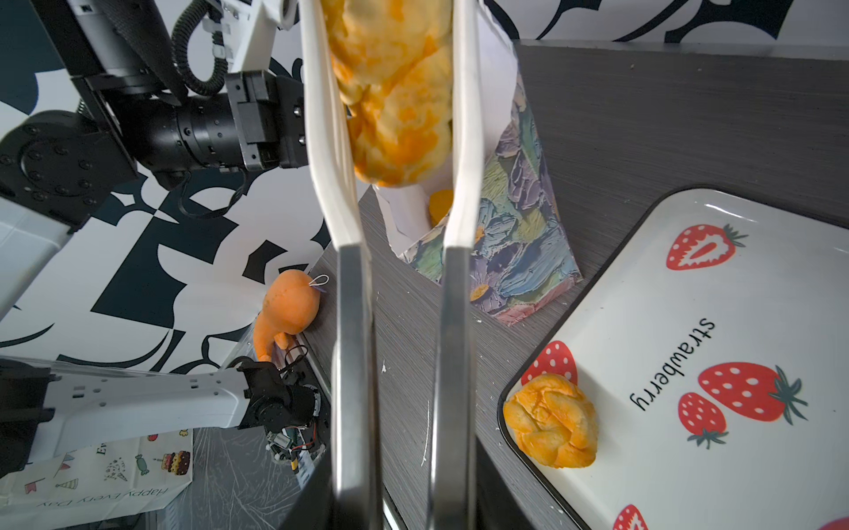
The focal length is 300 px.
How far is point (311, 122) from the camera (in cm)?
8.2
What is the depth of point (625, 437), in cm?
30.3
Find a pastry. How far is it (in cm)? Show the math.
Pixel: (549, 413)
Endpoints: (525, 453), (587, 398)
Size in pixels = sqrt((587 - 525)^2 + (453 - 398)^2) = 83 px
Real size ≈ 8.3 cm
Depth = focal length * real size / size in pixels = 300 * 8.3 / 83 = 30.0 cm
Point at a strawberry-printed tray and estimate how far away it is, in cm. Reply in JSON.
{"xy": [700, 341], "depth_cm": 29.7}
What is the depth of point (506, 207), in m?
0.231
